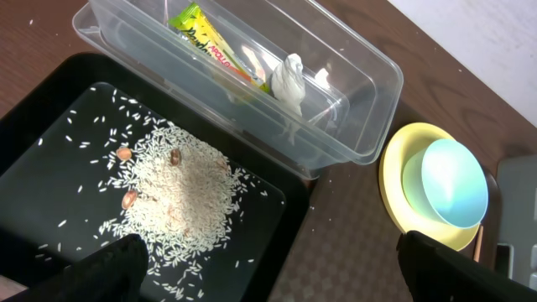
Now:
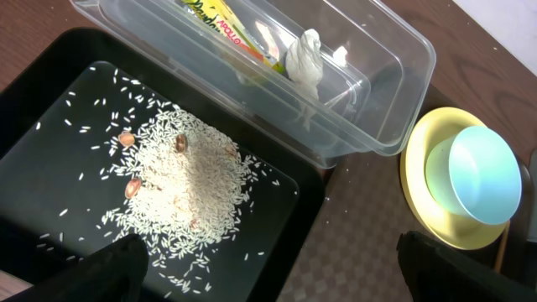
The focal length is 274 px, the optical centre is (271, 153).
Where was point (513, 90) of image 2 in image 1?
[478, 107]
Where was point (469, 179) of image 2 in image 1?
[442, 188]
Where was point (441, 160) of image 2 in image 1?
[416, 170]
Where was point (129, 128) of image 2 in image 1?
[126, 144]
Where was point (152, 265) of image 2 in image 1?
[147, 273]
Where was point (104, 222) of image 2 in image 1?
[101, 232]
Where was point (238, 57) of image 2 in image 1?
[229, 78]
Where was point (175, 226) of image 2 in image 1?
[169, 235]
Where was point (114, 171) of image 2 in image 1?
[112, 184]
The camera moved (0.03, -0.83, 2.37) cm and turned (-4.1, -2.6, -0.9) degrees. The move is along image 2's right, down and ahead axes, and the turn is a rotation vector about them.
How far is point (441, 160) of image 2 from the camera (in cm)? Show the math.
Same point in image 1: (416, 170)
Lens distortion: small
With the camera's turn undone = (416, 170) rotated by (4.1, 2.6, 0.9) degrees = (432, 153)
Disparity in x = 432 - 441 = -9 px, too small to triangulate
Depth ~ 34.3 cm
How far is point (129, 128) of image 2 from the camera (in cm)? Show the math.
Same point in image 1: (126, 144)
Lens distortion: small
With the camera's turn undone = (126, 144) rotated by (4.1, 2.6, 0.9) degrees = (141, 123)
Disparity in x = 141 - 129 = 12 px
Pixels from centre = 141 - 271 = -130 px
Depth = (focal length * move right - pixels from centre * move ahead) / disparity = (274 * 0.03 - (-130) * 2.37) / 12 = (8.22 - (-308.1)) / 12 = 316.32 / 12 = 26.4 cm
